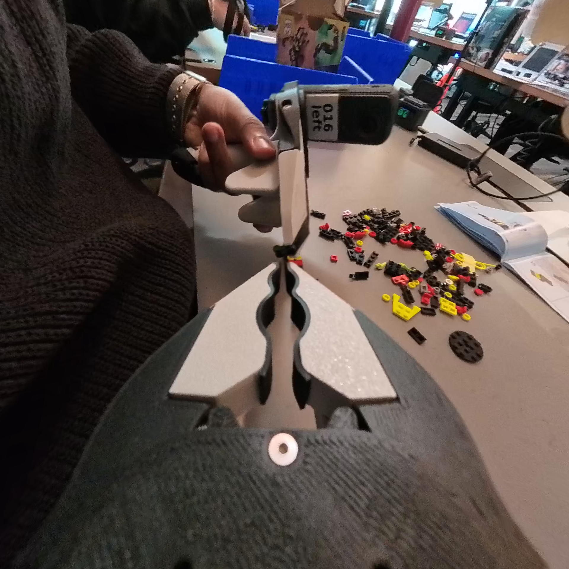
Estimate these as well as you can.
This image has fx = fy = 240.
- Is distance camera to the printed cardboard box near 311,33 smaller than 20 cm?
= no
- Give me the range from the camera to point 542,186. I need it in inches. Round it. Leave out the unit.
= 21
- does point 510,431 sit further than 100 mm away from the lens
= yes
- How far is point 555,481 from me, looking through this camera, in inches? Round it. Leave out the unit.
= 7
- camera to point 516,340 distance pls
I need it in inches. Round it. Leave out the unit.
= 10
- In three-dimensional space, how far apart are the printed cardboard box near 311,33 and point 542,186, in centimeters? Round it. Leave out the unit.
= 59
